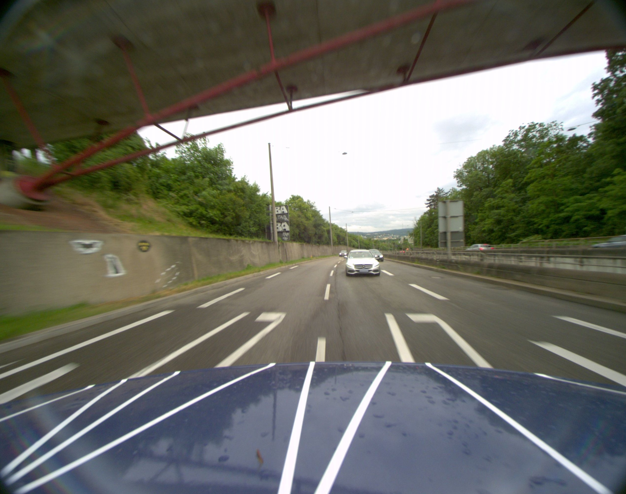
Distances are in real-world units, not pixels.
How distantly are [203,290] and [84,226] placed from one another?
4696 millimetres

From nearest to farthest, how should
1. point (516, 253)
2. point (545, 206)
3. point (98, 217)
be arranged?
point (98, 217), point (516, 253), point (545, 206)

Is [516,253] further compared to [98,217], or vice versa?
[516,253]

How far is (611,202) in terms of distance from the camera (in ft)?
70.9

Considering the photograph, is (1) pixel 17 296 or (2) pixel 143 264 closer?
(1) pixel 17 296

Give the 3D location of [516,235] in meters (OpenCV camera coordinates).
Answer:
(29.19, -1.61, 32.46)

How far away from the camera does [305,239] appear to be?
38.2m

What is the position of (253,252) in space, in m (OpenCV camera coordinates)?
(-4.35, 0.45, 16.41)

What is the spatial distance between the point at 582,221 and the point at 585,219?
8.27 ft

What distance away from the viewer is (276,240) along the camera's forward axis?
2178 cm

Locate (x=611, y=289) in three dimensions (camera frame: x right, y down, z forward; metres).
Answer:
(7.37, 1.05, 5.56)

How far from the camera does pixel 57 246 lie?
5471 millimetres

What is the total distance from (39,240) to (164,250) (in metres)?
3.54

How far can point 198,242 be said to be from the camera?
10650 millimetres

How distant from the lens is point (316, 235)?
156 feet

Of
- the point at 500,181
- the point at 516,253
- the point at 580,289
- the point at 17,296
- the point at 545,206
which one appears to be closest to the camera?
the point at 17,296

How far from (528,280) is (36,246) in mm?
14189

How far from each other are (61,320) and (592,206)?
3920 centimetres

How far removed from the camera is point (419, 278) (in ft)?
38.6

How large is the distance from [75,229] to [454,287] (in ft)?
46.2

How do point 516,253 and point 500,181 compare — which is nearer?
point 516,253

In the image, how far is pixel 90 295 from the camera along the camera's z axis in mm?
5998

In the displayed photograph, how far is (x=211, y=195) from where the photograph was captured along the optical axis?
15.4 m
